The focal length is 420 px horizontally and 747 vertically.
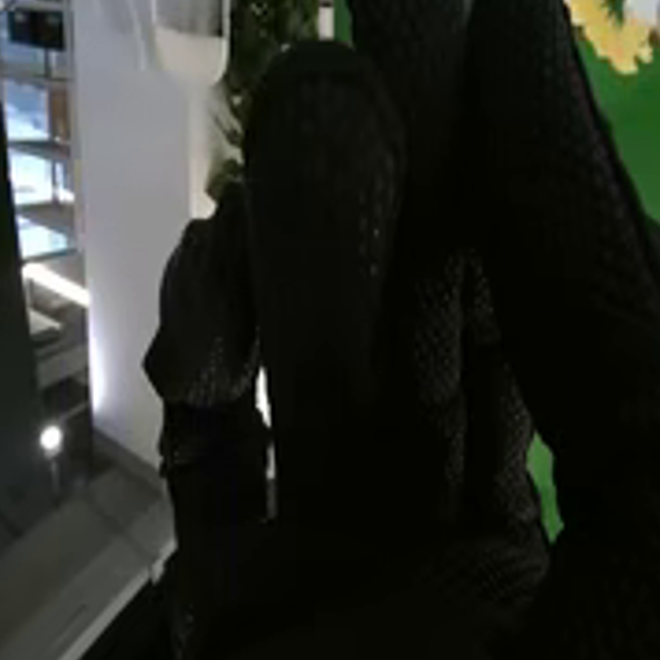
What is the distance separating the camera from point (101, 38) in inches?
109.95

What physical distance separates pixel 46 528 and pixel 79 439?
0.571 metres

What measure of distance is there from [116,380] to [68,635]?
3.508ft

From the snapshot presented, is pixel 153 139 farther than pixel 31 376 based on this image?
Yes

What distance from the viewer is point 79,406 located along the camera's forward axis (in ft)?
11.881

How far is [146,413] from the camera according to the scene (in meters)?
3.188

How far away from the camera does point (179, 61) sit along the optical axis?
246.7 centimetres

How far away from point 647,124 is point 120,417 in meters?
3.386

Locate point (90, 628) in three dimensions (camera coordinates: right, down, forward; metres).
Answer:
(-1.379, 0.971, 2.551)

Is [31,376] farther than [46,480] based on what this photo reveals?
No

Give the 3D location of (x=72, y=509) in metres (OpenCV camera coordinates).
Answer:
(-1.853, 0.728, 3.174)

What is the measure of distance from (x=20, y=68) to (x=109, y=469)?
6.163 ft

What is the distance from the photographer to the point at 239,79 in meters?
2.700

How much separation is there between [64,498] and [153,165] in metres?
1.615

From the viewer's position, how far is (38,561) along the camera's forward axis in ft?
9.381

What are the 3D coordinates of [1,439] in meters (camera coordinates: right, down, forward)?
(-0.531, 0.099, 0.720)

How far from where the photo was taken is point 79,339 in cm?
379.2

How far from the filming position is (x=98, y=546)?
2942mm

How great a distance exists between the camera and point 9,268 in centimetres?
71.0

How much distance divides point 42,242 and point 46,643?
6.375ft

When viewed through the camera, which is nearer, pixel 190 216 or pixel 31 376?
pixel 31 376
